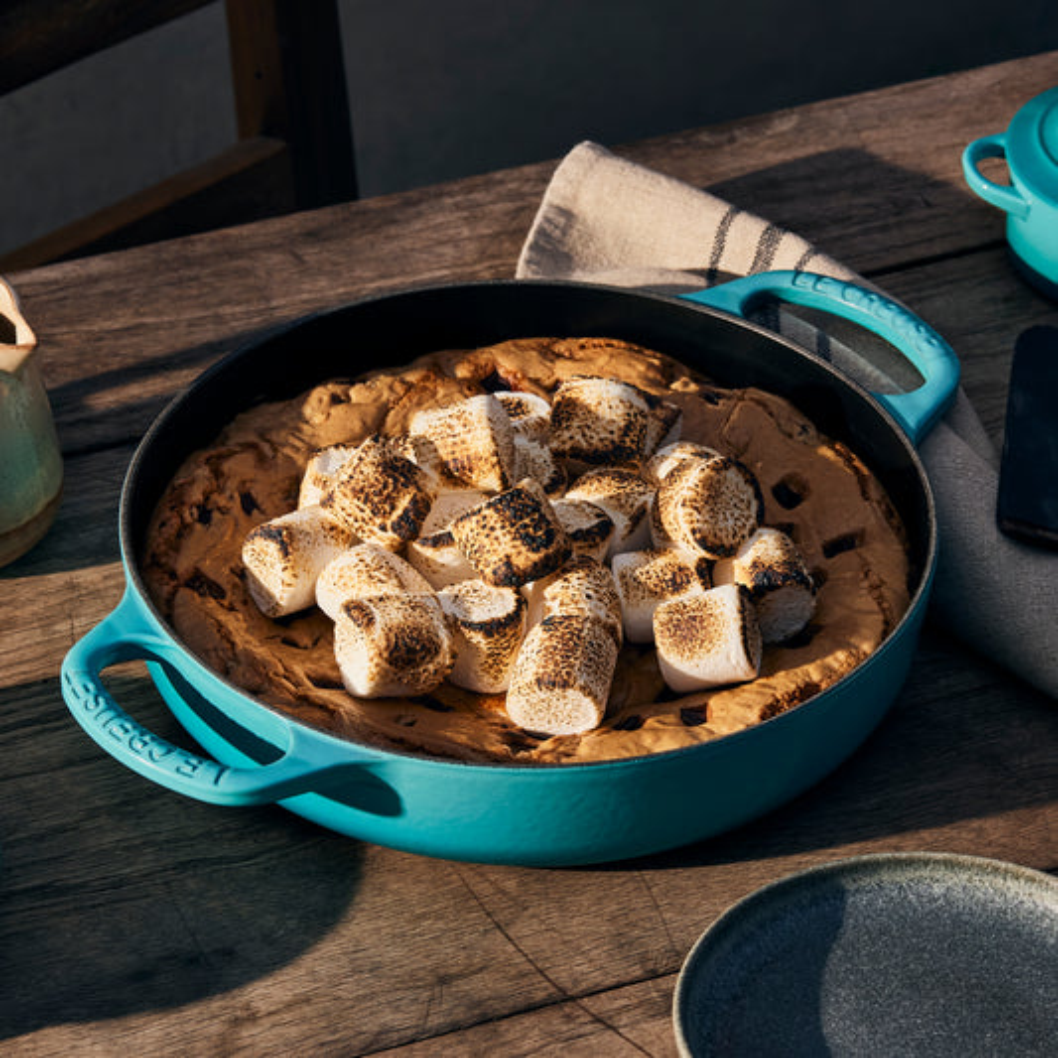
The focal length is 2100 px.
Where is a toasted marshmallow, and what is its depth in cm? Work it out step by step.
Position in the image: (562, 675)
Endpoints: (532, 731), (592, 618)
Size in the image = sqrt((592 - 532)^2 + (731 - 618)^2) = 128 px
True size: about 4.2 cm
Distance from the camera = focal length * true size / size in the image = 2100 * 4.2 / 128 = 68.9 cm
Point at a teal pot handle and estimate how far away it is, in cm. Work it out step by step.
Position in the image: (161, 751)
Endpoints: (66, 656), (292, 794)
Size in the image = sqrt((292 - 66)^2 + (794 - 656)^2) = 265 px
True size: about 8.4 cm
Distance from the camera = focal length * true size / size in the image = 2100 * 8.4 / 265 = 66.6 cm
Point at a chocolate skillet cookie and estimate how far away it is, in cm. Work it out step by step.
Position in the image: (644, 683)
Endpoints: (149, 552), (906, 558)
Size in the image = sqrt((906 - 149)^2 + (558 - 552)^2) = 757 px
True size: about 27.3 cm
Distance from the camera = focal length * true size / size in the image = 2100 * 27.3 / 757 = 75.7 cm
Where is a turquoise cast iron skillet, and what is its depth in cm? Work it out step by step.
Position in the image: (507, 789)
Endpoints: (94, 733), (951, 392)
Size in the image = sqrt((951 - 94)^2 + (733 - 392)^2) = 922 px
True size: about 30.1 cm
Distance from the camera = focal length * true size / size in the image = 2100 * 30.1 / 922 = 68.6 cm
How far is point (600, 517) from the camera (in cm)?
74.1
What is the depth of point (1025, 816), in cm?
71.4
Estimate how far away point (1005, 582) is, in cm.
76.5
